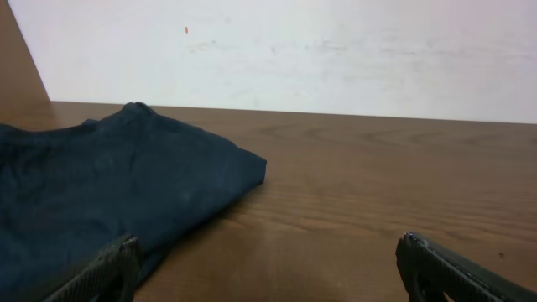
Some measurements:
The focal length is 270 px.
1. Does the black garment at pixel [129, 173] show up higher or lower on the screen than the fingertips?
higher
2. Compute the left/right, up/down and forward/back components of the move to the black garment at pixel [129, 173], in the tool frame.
144 mm left, 70 mm down, 168 mm forward
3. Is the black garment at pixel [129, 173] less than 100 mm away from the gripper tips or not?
no
